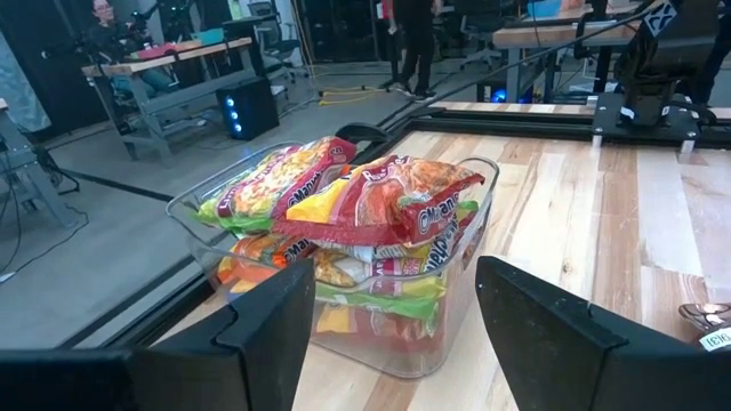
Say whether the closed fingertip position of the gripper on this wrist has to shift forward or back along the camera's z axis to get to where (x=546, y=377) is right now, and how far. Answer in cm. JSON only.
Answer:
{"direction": "back", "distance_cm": 3.6}

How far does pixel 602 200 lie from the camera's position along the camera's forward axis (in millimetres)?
428

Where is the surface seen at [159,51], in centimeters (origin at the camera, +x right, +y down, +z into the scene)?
(-178.5, -134.6, 313.7)

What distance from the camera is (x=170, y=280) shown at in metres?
1.846

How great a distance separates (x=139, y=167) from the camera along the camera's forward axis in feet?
11.175

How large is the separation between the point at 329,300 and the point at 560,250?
0.240 metres

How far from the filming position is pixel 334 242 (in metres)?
0.254

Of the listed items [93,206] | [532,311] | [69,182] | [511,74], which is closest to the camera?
[532,311]

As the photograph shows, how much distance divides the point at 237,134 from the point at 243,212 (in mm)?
3637

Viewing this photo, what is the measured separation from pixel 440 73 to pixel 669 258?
472.2 cm

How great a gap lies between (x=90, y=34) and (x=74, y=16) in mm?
826

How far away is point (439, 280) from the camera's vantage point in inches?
9.28

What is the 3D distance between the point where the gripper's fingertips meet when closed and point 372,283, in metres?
0.126

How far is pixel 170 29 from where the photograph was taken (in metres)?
3.484

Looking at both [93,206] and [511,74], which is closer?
[511,74]

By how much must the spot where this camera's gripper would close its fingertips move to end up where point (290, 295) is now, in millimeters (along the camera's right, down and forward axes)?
(-27, -1, -30)

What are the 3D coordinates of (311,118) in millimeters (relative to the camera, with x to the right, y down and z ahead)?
(-608, -978, 3979)

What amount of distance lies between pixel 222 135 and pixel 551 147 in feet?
12.627

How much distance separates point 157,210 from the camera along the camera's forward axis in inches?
101.62

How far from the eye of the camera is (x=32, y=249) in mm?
2341

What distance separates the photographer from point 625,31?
1418 millimetres

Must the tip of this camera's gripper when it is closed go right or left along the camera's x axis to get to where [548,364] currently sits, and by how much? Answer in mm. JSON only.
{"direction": "right", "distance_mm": 26}

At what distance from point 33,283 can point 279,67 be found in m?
3.963

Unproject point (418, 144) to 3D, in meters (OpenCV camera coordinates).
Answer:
(0.089, -0.114, 0.653)

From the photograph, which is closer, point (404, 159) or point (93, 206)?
point (404, 159)

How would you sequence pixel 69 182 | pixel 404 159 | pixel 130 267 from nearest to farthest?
pixel 404 159 → pixel 130 267 → pixel 69 182

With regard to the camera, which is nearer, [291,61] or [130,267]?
[130,267]
